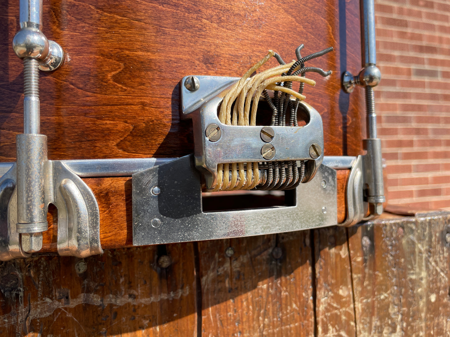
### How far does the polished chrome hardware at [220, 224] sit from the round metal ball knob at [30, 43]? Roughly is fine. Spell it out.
One hundred nine millimetres.

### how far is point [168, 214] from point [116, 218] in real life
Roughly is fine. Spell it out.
Twenty-two millimetres.

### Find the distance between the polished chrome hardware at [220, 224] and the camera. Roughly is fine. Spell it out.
Two hundred three millimetres.

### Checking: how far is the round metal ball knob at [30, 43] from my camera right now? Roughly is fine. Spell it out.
One hundred seventy-six millimetres.

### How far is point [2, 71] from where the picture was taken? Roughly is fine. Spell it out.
One hundred ninety-three millimetres.

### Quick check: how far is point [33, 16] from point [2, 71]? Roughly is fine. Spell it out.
Thirty millimetres.

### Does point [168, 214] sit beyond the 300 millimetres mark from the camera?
No.

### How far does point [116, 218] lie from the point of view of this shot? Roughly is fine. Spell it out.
One hundred ninety-three millimetres.

